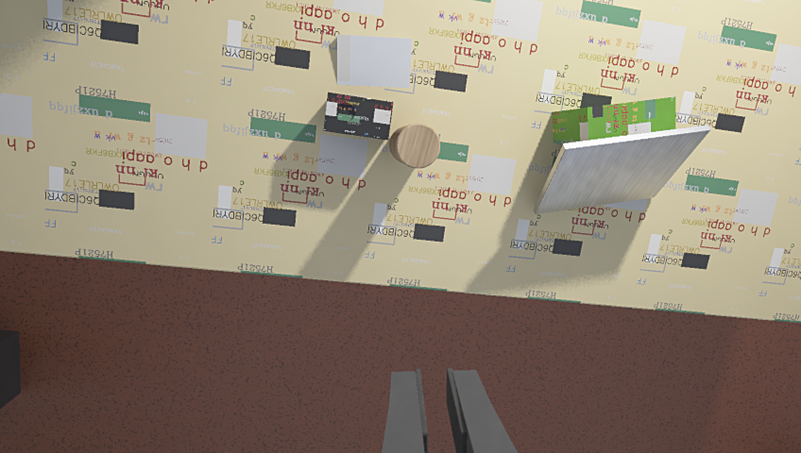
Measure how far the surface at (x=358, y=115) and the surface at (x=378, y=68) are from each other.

approx. 0.07 m

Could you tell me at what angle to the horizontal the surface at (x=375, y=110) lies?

approx. 0 degrees

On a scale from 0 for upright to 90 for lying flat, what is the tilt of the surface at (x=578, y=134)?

approx. 0 degrees

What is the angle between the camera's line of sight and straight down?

approx. 12 degrees

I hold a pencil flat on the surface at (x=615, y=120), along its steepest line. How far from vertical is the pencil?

approx. 90 degrees

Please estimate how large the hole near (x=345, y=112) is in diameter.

approx. 0.02 m

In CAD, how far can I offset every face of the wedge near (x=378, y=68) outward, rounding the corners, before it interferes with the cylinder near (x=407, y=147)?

approx. 0.04 m

